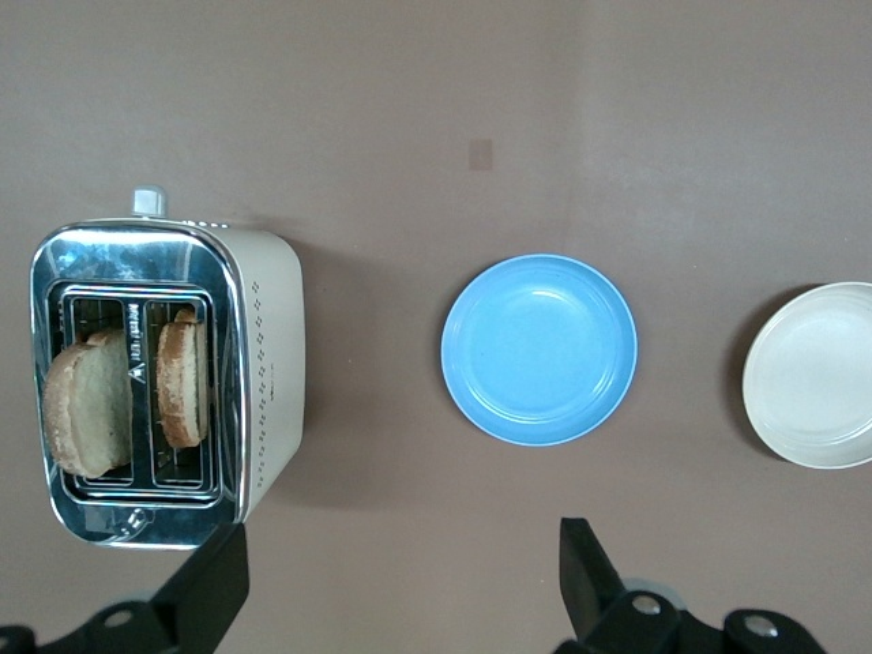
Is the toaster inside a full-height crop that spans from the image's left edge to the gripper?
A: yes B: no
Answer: A
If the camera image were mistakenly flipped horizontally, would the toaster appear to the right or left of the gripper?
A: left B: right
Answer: B
